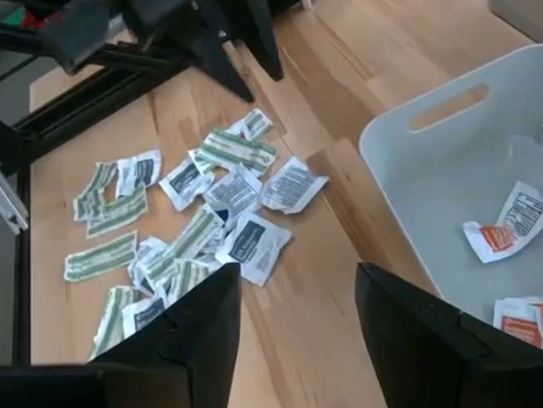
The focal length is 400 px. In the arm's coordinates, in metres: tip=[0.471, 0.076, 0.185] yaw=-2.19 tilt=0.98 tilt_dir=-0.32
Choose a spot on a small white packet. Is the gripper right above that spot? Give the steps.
Small white packet: pixel (255, 241)
Spot straight below the gripper: (400, 377)
Offset right in the image ≈ -0.100 m
Offset up in the image ≈ 0.114 m
Image right, in the arm's axes = (cos(yaw), sin(yaw)) = (cos(-2.19), sin(-2.19)) = (-0.580, -0.814)
Image up, in the arm's axes = (-sin(yaw), cos(yaw)) = (0.814, -0.580)
Move = offset right × image right + offset up × image up = -0.100 × (-0.580, -0.814) + 0.114 × (0.814, -0.580) = (0.151, 0.015) m
Goal = tip + move = (0.471, 0.076) + (0.151, 0.015) = (0.622, 0.091) m
Length of the move = √(0.151² + 0.015²) = 0.152 m
Lined up (within 0.02 m)? 0.152 ≥ 0.02, so no
